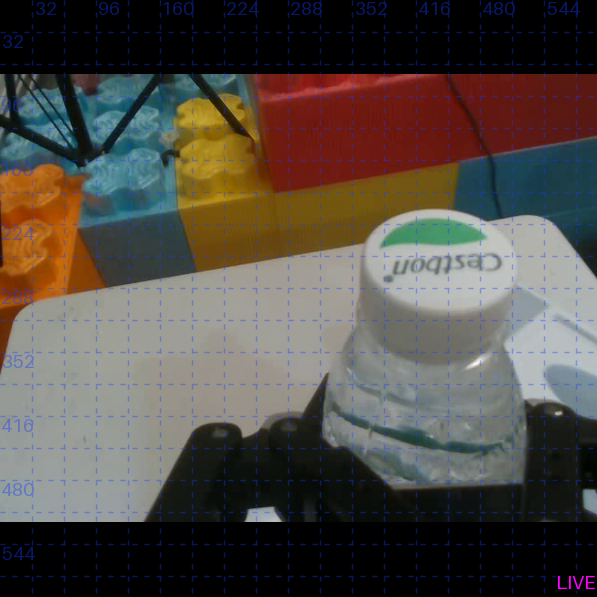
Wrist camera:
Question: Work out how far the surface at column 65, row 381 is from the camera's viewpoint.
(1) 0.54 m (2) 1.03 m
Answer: 1

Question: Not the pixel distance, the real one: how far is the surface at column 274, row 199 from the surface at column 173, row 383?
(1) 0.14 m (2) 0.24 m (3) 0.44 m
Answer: 3

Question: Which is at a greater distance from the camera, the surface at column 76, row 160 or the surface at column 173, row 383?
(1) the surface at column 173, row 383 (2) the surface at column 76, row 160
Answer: 2

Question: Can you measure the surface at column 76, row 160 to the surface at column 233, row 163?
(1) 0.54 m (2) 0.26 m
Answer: 2

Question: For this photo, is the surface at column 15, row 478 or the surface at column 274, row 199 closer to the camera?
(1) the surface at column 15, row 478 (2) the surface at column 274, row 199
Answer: 1

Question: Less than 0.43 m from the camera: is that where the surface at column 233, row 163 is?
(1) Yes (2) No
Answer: 2

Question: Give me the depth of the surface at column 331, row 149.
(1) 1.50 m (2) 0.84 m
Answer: 2

